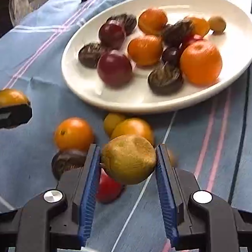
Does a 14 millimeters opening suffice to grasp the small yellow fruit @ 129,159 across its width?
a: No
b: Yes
a
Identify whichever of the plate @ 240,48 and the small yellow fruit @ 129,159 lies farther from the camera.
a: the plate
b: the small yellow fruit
a
